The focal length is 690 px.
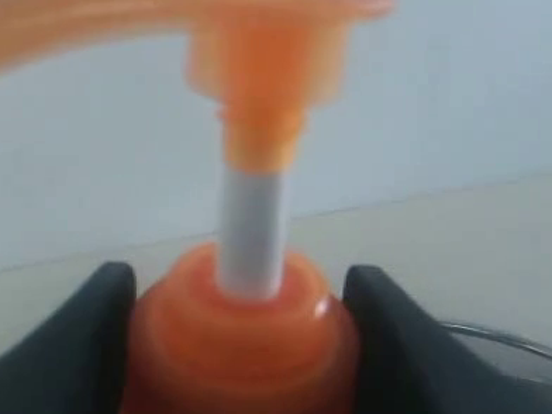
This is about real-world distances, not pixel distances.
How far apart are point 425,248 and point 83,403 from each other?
22.23 inches

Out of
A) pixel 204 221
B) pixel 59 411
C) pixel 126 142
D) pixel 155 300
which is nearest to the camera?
pixel 59 411

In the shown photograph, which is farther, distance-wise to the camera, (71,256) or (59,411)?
(71,256)

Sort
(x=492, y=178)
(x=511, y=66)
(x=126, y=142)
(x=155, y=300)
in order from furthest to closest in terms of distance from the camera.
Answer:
(x=492, y=178), (x=511, y=66), (x=126, y=142), (x=155, y=300)

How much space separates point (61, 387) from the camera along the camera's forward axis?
7.6 centimetres

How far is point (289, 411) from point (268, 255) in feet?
0.07

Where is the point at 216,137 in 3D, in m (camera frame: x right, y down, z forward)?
(-0.049, -0.058, 0.568)

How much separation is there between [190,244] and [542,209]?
0.36 m

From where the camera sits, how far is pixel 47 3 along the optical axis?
1.486 ft

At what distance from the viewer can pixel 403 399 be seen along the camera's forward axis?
3.19 inches

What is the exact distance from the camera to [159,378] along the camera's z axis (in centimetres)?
9.5

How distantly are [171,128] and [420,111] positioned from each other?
0.802ft

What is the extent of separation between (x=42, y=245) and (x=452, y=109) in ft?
1.29

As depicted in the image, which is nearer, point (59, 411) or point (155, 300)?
point (59, 411)

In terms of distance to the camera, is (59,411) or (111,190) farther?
(111,190)

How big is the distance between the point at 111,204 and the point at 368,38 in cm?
25.5

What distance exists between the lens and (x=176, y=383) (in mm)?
94

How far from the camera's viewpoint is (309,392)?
0.316 ft

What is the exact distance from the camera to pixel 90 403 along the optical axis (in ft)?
0.28

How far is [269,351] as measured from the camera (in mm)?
95

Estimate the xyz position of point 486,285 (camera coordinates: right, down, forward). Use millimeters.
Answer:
(169, 62, 577)

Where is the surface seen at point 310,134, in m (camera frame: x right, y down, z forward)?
(0.030, -0.064, 0.609)

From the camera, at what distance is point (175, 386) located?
3.69 inches
